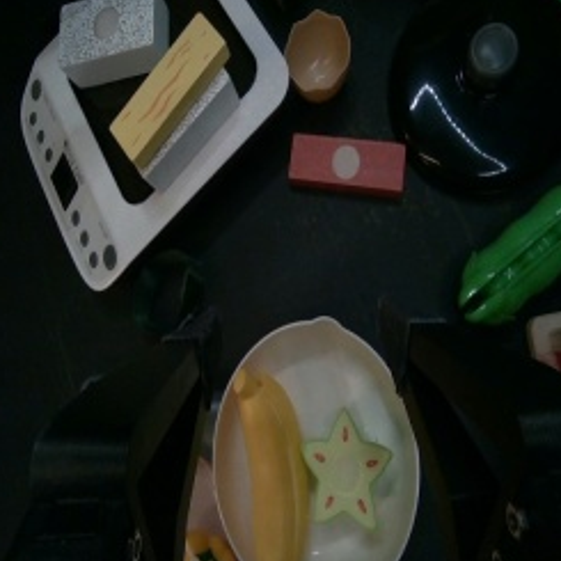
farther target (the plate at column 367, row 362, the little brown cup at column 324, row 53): little brown cup
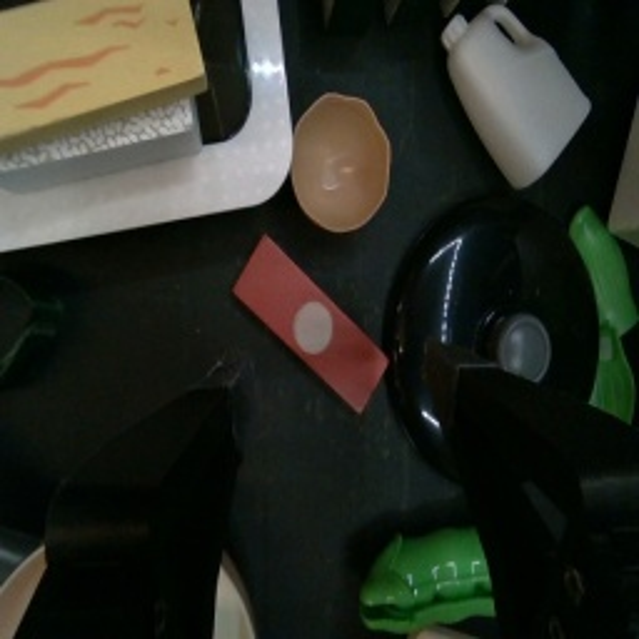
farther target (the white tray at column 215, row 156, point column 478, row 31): point column 478, row 31
